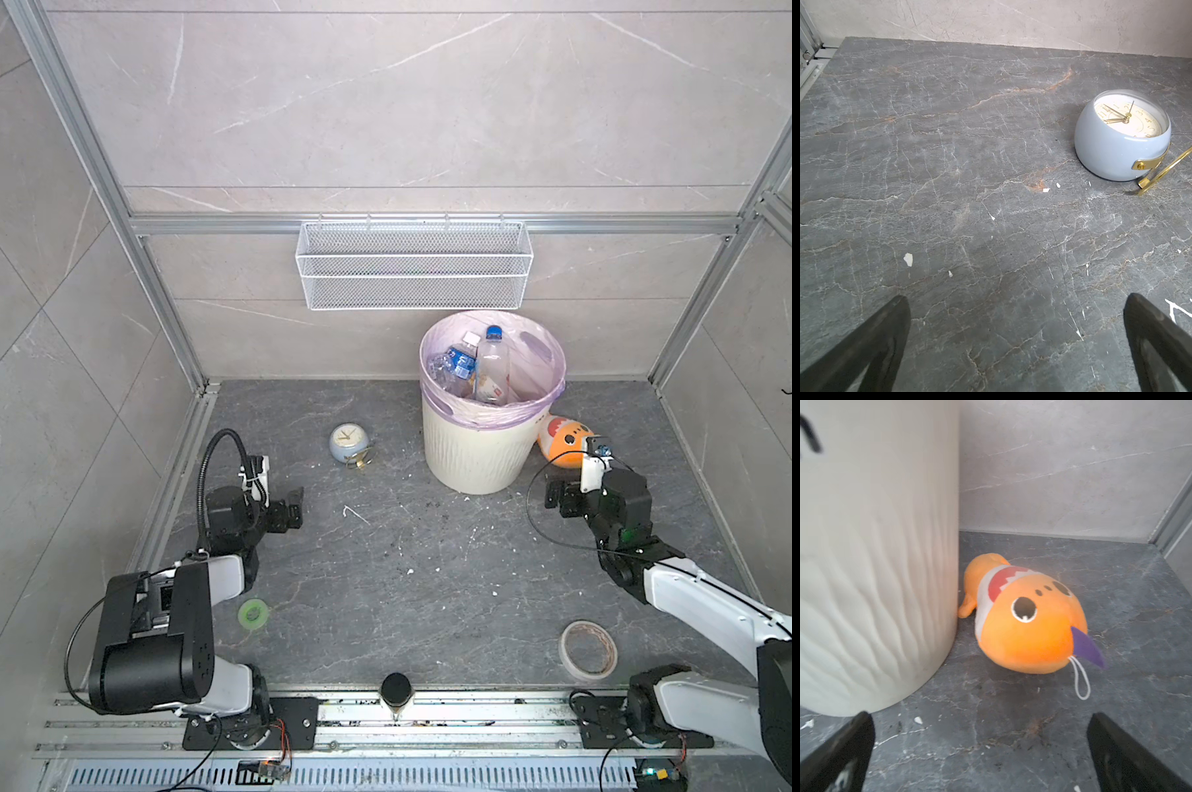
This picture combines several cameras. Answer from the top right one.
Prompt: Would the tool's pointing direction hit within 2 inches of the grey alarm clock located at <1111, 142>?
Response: nope

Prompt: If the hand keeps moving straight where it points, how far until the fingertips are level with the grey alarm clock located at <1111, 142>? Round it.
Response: about 5 inches

